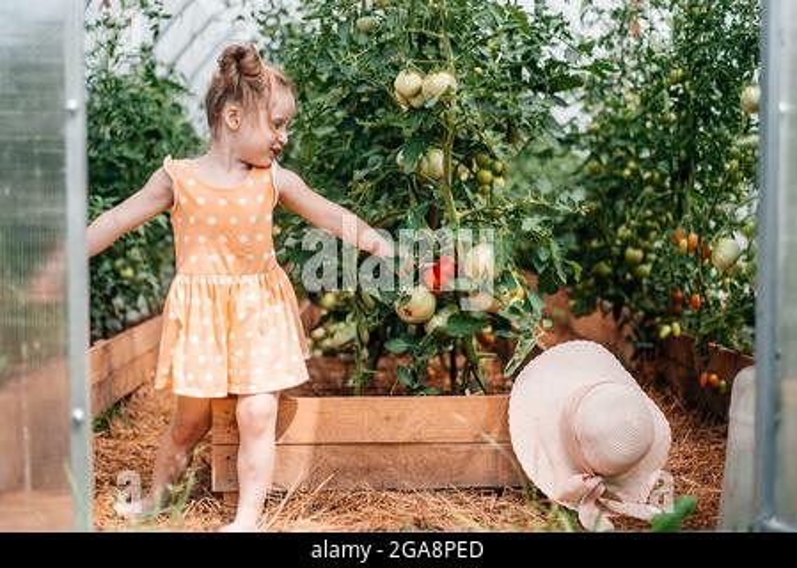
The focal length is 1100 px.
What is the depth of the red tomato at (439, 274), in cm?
265.0
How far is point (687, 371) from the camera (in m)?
3.549
